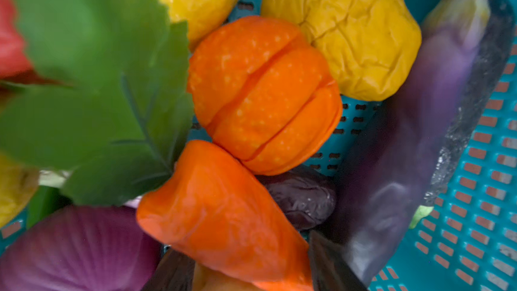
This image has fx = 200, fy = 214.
Lining my fingers up with the eggplant located at (426, 141) takes a sideways move of 9.1 cm right.
Measured sideways from the fingers, the position of the orange toy carrot located at (225, 212) is 0.8 cm left.
The arm's lateral step to align the jaws with the purple onion located at (70, 258) is 7.8 cm left.
The forward distance from the fingertips along the gripper's pointing direction to the eggplant located at (426, 141) is 2.7 cm.
The purple onion located at (70, 258) appears at a camera distance of 8.8 cm.
